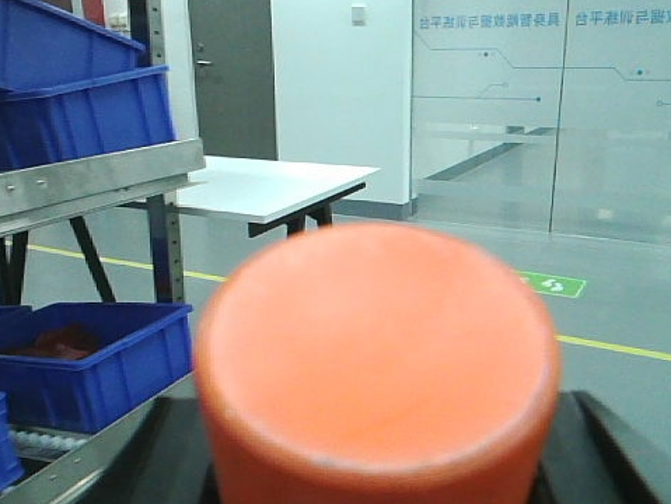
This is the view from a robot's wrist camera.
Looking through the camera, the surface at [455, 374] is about 0.08 m away.
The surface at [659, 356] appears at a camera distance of 2.52 m.
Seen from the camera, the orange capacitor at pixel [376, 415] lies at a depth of 0.07 m.
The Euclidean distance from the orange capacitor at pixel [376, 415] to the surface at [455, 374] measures 0.01 m.
